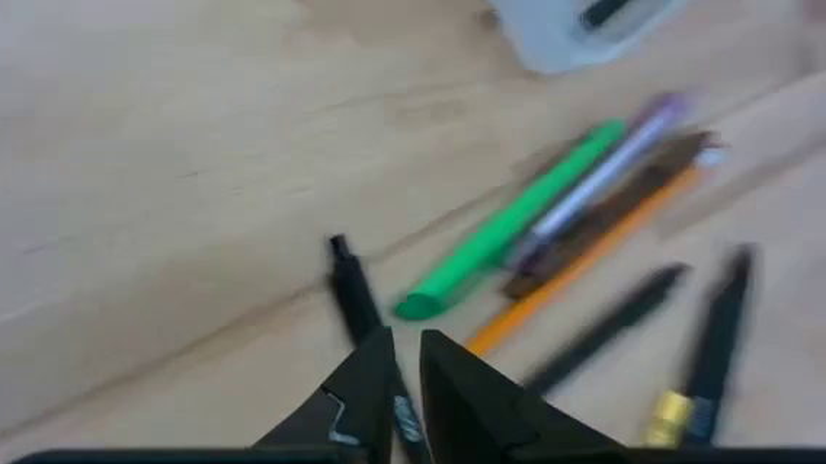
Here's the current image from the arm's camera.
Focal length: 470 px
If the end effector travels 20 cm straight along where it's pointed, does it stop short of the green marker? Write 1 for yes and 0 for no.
0
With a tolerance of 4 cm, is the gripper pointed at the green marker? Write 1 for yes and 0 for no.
0
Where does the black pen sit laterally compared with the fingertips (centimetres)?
Left by 1.5 cm
